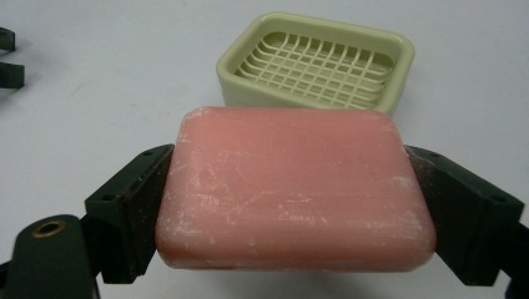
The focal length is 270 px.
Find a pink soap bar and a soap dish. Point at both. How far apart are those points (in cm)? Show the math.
Pink soap bar: at (292, 196), depth ≈ 7.4 cm
Soap dish: at (302, 61), depth ≈ 20.6 cm
Offset in the image plane ≈ 8.2 cm
Depth offset = 20.6 − 7.4 = 13.2 cm
Distance = √(offset in the image plane² + depth offset²) = √(8.2² + 13.2²) = 15.5 cm
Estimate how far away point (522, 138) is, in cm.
16.5
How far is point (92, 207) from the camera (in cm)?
6.2
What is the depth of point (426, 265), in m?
0.135
